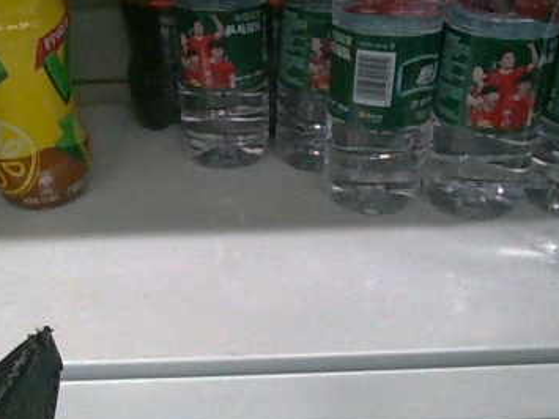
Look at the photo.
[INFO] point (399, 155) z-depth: 38.5 cm
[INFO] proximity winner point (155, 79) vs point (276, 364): point (276, 364)
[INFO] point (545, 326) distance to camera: 31.5 cm
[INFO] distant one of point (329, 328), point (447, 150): point (447, 150)
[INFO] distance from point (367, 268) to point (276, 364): 9.0 cm
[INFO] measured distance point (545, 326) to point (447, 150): 12.2 cm
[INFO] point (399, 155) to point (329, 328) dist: 12.6 cm
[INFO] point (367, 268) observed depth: 35.8 cm
